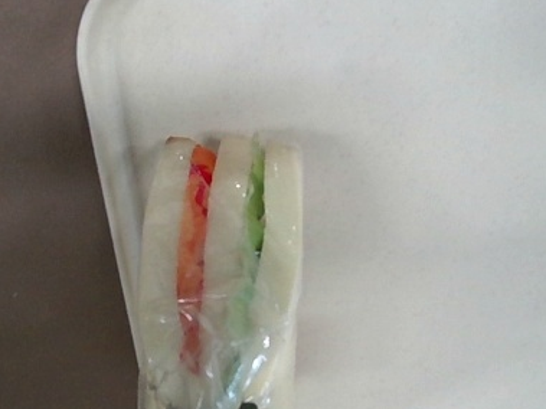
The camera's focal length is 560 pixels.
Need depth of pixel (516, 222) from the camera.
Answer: Somewhere near 22.1 cm.
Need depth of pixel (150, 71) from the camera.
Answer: Somewhere near 20.2 cm.
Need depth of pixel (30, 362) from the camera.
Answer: Somewhere near 23.4 cm.
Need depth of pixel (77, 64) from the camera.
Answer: Somewhere near 20.1 cm.
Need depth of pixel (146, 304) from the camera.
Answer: Somewhere near 14.4 cm.
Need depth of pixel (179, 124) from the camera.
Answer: Somewhere near 20.7 cm.
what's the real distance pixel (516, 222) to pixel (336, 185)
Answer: Just about 7.3 cm.
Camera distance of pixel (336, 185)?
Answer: The depth is 21.5 cm.
